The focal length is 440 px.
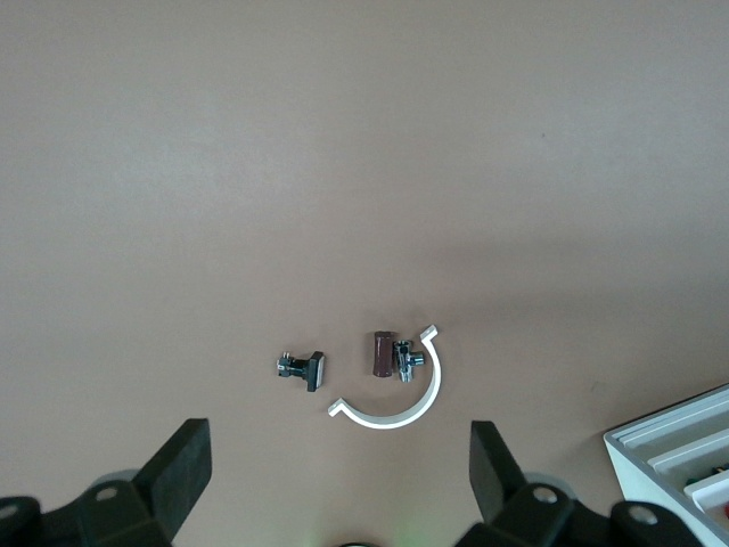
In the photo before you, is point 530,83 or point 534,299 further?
point 534,299

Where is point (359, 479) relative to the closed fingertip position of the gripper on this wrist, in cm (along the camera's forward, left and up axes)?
(51.8, 0.3, -24.9)

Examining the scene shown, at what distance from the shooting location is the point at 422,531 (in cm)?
70.3

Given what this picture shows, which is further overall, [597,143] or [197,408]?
[197,408]

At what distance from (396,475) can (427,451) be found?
6.2 centimetres

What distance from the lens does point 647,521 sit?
0.095m

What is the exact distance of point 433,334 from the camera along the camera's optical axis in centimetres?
62.4

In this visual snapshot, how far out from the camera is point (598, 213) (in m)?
0.622

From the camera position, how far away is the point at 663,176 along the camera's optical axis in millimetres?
616

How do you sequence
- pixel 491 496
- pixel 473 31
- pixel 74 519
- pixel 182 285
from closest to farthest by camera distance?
pixel 74 519 → pixel 491 496 → pixel 473 31 → pixel 182 285

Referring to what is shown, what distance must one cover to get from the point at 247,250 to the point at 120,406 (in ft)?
1.001

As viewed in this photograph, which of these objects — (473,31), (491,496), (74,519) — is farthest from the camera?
(473,31)

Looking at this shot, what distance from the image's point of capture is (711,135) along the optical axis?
608 mm

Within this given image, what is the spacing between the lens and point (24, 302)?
61.7 centimetres

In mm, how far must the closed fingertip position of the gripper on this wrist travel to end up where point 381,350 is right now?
461

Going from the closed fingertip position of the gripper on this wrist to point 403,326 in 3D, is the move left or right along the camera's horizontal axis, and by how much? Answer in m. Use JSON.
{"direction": "right", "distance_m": 0.062}

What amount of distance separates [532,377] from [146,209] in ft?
1.988

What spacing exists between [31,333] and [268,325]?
338 millimetres

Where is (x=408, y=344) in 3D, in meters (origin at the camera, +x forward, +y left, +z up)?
(0.636, -0.058, -0.095)

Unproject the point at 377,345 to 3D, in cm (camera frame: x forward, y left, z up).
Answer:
(62.3, -1.3, -9.5)

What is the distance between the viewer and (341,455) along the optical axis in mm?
674

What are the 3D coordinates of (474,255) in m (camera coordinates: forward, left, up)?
(0.627, -0.151, 0.032)

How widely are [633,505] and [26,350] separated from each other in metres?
0.764

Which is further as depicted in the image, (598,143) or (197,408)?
(197,408)

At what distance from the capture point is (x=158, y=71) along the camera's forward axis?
1.870 ft

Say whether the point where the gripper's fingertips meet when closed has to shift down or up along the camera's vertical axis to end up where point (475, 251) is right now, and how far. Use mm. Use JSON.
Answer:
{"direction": "up", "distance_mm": 101}

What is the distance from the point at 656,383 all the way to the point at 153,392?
0.760m
